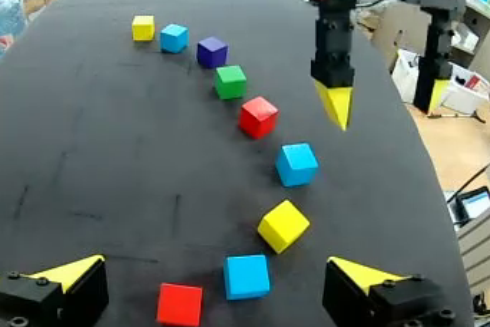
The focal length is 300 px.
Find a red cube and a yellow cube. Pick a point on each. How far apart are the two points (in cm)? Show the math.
Red cube: pixel (182, 303), depth ≈ 20.0 cm
Yellow cube: pixel (285, 225), depth ≈ 24.4 cm
Gap in the image plane ≈ 9.6 cm
Depth gap = 24.4 − 20.0 = 4.4 cm
Distance = √(gap in the image plane² + depth gap²) = √(9.6² + 4.4²) = 10.6 cm
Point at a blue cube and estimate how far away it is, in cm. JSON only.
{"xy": [247, 276], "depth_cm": 21.6}
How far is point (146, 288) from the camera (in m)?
0.23
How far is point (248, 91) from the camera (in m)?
0.39
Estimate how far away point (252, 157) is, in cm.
32.5
